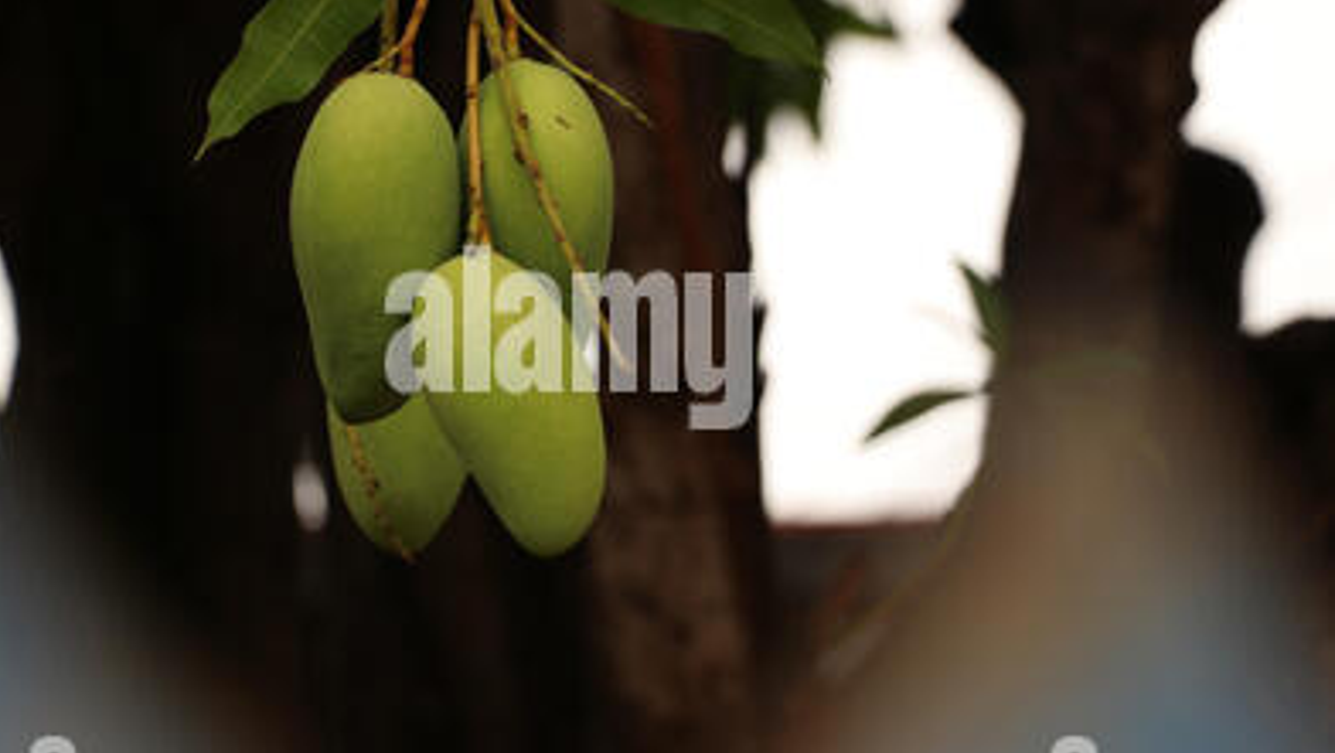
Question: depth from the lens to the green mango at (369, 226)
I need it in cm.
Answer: Close to 92.8cm.

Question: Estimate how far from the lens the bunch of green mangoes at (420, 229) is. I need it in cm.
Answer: Maybe 93.8cm.

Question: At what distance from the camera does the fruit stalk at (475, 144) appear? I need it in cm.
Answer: The camera is 93.3cm from the fruit stalk at (475, 144).

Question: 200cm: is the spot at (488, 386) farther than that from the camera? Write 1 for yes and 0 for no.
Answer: 0

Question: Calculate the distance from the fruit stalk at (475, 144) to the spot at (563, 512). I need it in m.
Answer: About 0.125m.

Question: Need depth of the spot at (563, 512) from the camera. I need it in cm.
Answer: Close to 93.4cm.

